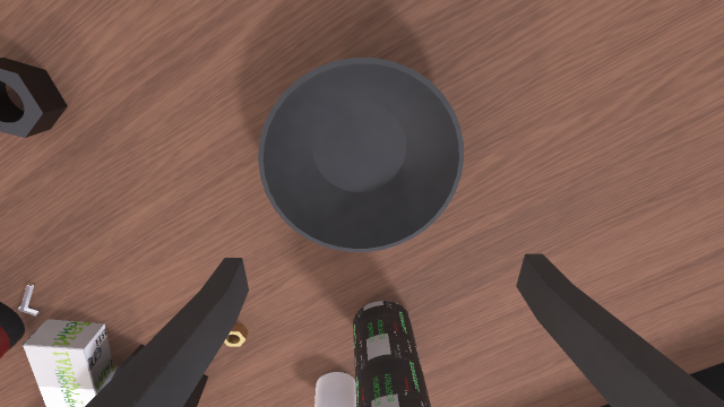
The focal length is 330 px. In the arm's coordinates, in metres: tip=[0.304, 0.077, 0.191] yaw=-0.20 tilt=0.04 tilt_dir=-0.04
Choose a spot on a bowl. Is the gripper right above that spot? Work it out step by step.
Bowl: at (361, 154)
Where the gripper would land: (363, 161)
Offset right in the picture ~ -0.002 m
Offset up in the picture ~ 0.005 m
Picture right, in the arm's axes = (cos(yaw), sin(yaw)) = (cos(-0.20), sin(-0.20)) = (0.980, -0.199)
Picture up, in the arm's axes = (-sin(yaw), cos(yaw)) = (0.199, 0.980)
Move = offset right * picture right + offset up * picture up = -0.002 * (0.980, -0.199) + 0.005 * (0.199, 0.980) = (-0.001, 0.005) m
Target = tip + move = (0.304, 0.077) + (-0.001, 0.005) = (0.303, 0.082) m
Length of the move = sqrt((-0.001)**2 + 0.005**2) = 0.005 m
Lined up (within 0.02 m)? 0.005 < 0.02, so yes
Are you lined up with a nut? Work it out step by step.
Nut: at (34, 97)
Where the gripper would land: (363, 161)
Offset right in the picture ~ -0.192 m
Offset up in the picture ~ 0.049 m
Picture right, in the arm's axes = (cos(yaw), sin(yaw)) = (cos(-0.20), sin(-0.20)) = (0.980, -0.199)
Picture up, in the arm's axes = (-sin(yaw), cos(yaw)) = (0.199, 0.980)
Move = offset right * picture right + offset up * picture up = -0.192 * (0.980, -0.199) + 0.049 * (0.199, 0.980) = (-0.178, 0.086) m
Target = tip + move = (0.304, 0.077) + (-0.178, 0.086) = (0.126, 0.163) m
Length of the move = sqrt((-0.178)**2 + 0.086**2) = 0.198 m
Lined up (within 0.02 m)? 0.198 >= 0.02, so no
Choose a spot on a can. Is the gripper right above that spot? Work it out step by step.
Can: at (387, 357)
Where the gripper would land: (363, 161)
Offset right in the picture ~ 0.014 m
Offset up in the picture ~ -0.133 m
Picture right, in the arm's axes = (cos(yaw), sin(yaw)) = (cos(-0.20), sin(-0.20)) = (0.980, -0.199)
Picture up, in the arm's axes = (-sin(yaw), cos(yaw)) = (0.199, 0.980)
Move = offset right * picture right + offset up * picture up = 0.014 * (0.980, -0.199) + (-0.133) * (0.199, 0.980) = (-0.013, -0.133) m
Target = tip + move = (0.304, 0.077) + (-0.013, -0.133) = (0.291, -0.056) m
Length of the move = sqrt((-0.013)**2 + (-0.133)**2) = 0.134 m
Lined up (within 0.02 m)? 0.134 >= 0.02, so no
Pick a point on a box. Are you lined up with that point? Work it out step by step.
Box: at (69, 361)
Where the gripper would land: (363, 161)
Offset right in the picture ~ -0.249 m
Offset up in the picture ~ -0.163 m
Picture right, in the arm's axes = (cos(yaw), sin(yaw)) = (cos(-0.20), sin(-0.20)) = (0.980, -0.199)
Picture up, in the arm's axes = (-sin(yaw), cos(yaw)) = (0.199, 0.980)
Move = offset right * picture right + offset up * picture up = -0.249 * (0.980, -0.199) + (-0.163) * (0.199, 0.980) = (-0.276, -0.110) m
Target = tip + move = (0.304, 0.077) + (-0.276, -0.110) = (0.028, -0.033) m
Length of the move = sqrt((-0.276)**2 + (-0.110)**2) = 0.297 m
Lined up (within 0.02 m)? 0.297 >= 0.02, so no
